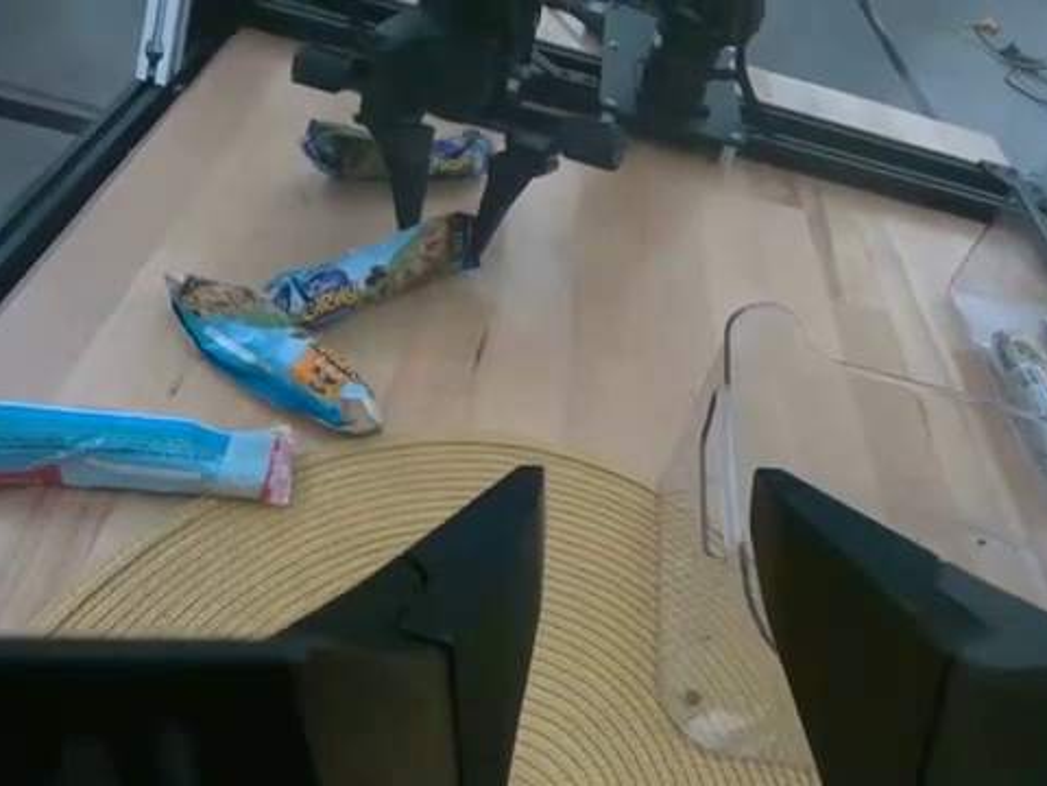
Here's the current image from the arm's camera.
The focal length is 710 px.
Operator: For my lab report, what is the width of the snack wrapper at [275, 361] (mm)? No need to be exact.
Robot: 37
